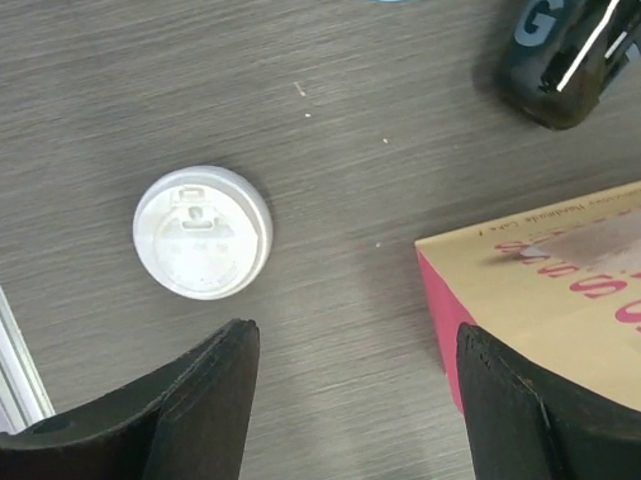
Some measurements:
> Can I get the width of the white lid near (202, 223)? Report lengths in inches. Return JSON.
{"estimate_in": 3.5}
